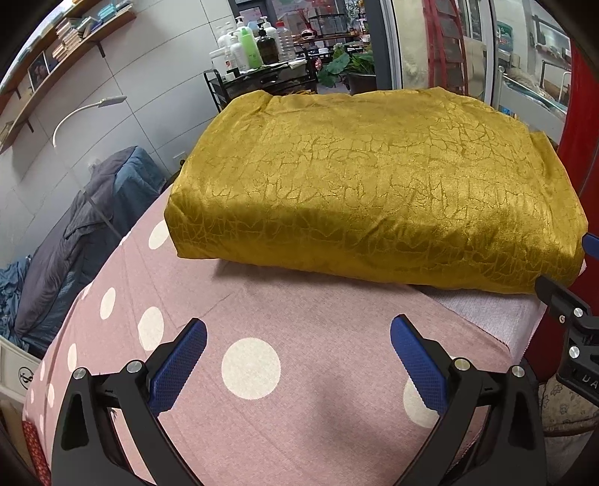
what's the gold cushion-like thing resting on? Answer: It's resting on the bed, mostly on the pink polka-dot sheet.
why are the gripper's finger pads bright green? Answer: They aren't green, the pads are blue.
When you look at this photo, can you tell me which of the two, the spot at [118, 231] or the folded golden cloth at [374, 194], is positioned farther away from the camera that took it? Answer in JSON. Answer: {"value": "spot at [118, 231]"}
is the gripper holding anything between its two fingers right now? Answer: No, the gap between the fingers is empty.
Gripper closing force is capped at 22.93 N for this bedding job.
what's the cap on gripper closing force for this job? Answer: Closing force is capped at 22.93 N.
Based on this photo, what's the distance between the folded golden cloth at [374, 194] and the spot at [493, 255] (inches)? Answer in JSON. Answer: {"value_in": 4}
